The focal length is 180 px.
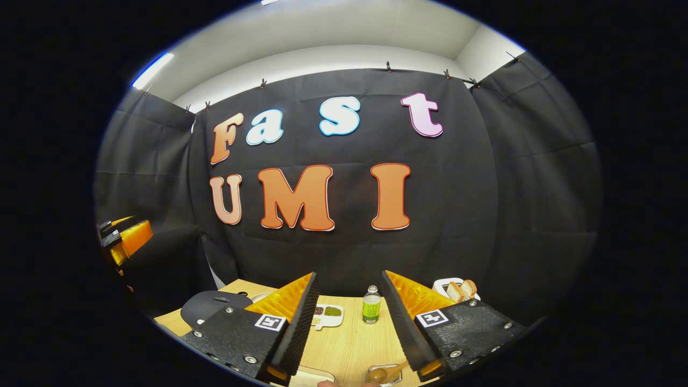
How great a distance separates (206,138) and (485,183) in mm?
1656

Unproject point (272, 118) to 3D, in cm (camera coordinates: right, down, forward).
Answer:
(-37.1, -45.6, 73.3)

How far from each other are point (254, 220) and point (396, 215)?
674 mm

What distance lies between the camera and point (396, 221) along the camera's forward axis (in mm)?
695

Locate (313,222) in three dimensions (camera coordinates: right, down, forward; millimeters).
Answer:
(-139, 122, 731)

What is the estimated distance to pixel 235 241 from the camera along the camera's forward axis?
2.606ft

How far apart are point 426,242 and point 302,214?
0.57m

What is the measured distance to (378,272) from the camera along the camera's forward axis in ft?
2.29

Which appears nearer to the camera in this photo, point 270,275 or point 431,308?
point 431,308

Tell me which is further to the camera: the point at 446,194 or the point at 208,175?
the point at 208,175

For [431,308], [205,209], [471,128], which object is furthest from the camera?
[205,209]

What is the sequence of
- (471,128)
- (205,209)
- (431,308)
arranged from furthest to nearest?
1. (205,209)
2. (471,128)
3. (431,308)

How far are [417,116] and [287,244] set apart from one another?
3.050ft

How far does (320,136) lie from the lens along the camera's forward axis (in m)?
0.73

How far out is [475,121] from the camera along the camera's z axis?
0.65 m

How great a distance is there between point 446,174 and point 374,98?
1.766 ft

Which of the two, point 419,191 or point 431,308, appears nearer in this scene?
point 431,308

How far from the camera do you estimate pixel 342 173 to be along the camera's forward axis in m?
0.72

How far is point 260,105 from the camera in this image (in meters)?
0.76

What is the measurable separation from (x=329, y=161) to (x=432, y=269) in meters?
0.74

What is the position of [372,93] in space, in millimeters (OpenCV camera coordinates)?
(139, -592, 711)

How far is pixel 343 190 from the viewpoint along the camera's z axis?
2.354ft

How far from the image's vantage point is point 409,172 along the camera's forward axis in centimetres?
69.0
